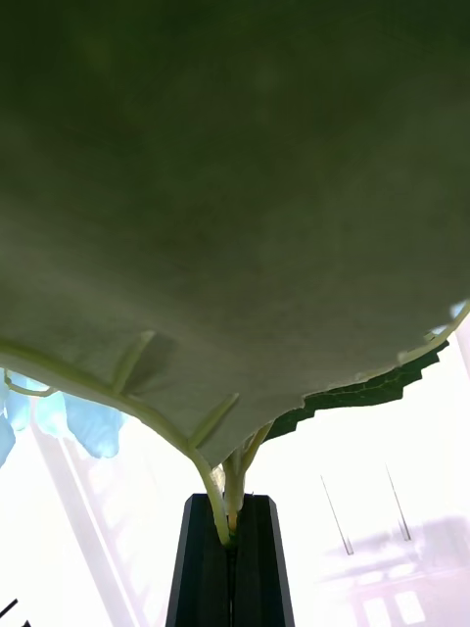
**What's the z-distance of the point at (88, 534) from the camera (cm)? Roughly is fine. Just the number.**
34

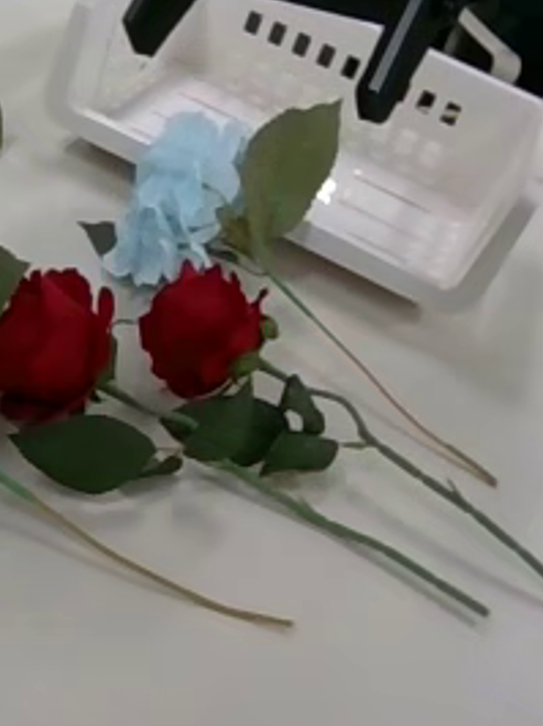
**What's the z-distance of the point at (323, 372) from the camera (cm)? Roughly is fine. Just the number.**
72

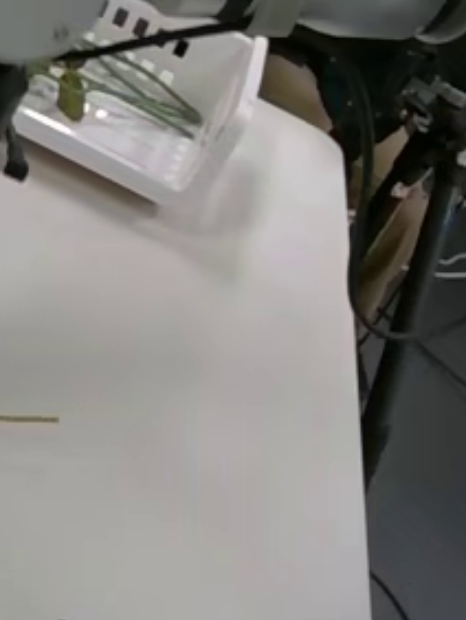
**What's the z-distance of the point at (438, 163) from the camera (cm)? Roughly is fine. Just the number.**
127

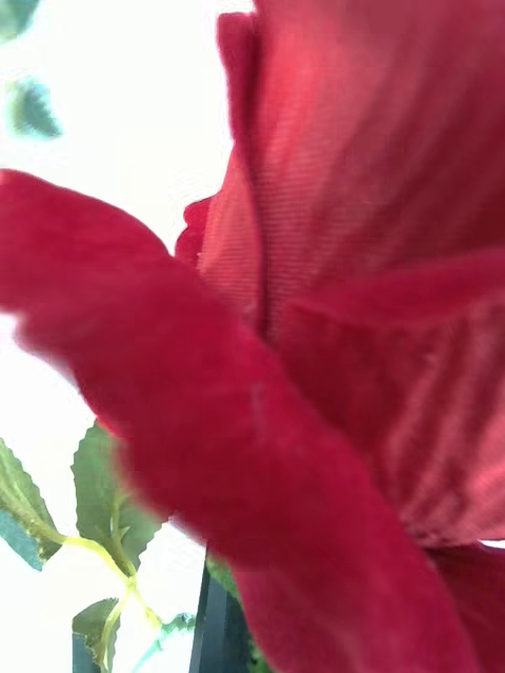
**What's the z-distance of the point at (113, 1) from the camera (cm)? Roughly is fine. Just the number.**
18

